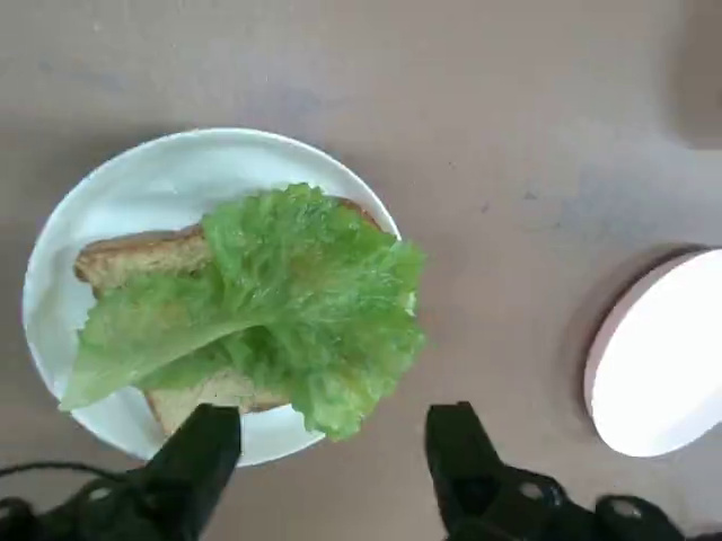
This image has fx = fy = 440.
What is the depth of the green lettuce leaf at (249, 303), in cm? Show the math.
Real size ≈ 14.1 cm
Edge pixels: (118, 289), (415, 322)
Size in the image = √((415 - 118)² + (322 - 289)²) = 299 px
Depth = focal length · real size / size in the image = 440 · 14.1 / 299 = 20.7 cm
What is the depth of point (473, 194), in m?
0.258
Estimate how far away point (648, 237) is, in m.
0.310
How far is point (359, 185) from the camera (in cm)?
21.6
